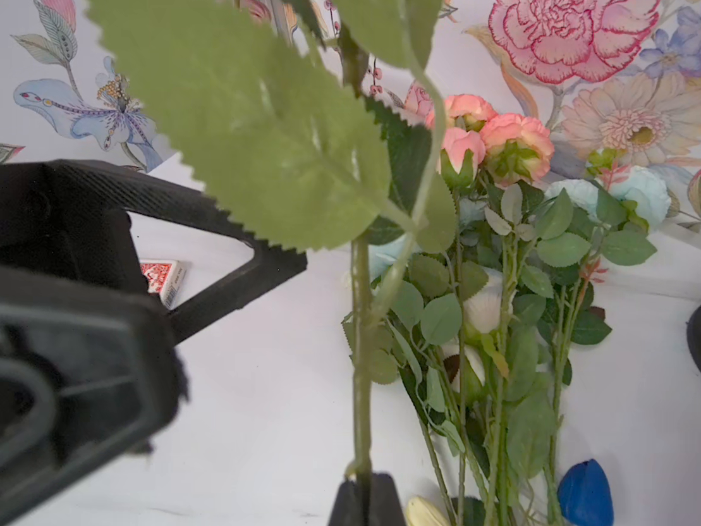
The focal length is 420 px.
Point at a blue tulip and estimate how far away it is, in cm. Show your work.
Location: (585, 500)
Edges: (560, 503), (610, 493)
Size in pixels = sqrt((610 - 560)^2 + (503 - 493)^2) = 51 px
Actual size ≈ 3.3 cm
Depth = focal length * actual size / size in pixels = 420 * 3.3 / 51 = 27.2 cm
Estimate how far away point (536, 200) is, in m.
0.410
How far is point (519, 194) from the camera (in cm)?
39.5
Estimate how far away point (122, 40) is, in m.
0.057
